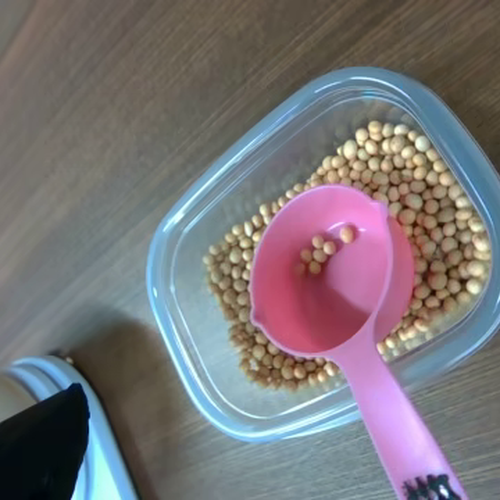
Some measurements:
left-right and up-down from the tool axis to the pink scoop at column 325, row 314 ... 0.8 cm to the right / 4.5 cm down
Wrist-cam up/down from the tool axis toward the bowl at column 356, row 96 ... up
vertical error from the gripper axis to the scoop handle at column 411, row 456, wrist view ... 5.0 cm down
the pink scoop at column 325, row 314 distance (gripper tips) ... 11.8 cm
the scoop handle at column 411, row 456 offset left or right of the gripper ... 3.4 cm to the right
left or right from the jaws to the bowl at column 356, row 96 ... right
